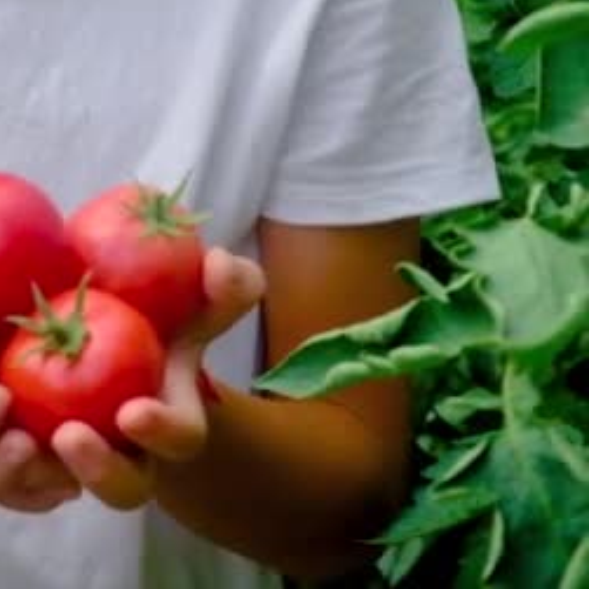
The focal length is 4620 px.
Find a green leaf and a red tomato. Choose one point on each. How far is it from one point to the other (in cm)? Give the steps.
Green leaf: pixel (388, 346), depth ~ 202.2 cm
Red tomato: pixel (80, 364), depth ~ 195.0 cm
Gap across the image ~ 13.8 cm
Depth gap = 202.2 - 195.0 = 7.2 cm
Straight-line distance = sqrt(gap across the image**2 + depth gap**2) = sqrt(13.8**2 + 7.2**2) = 15.6 cm
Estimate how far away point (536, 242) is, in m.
1.994
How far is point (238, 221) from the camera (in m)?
2.383
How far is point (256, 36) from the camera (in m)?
2.375
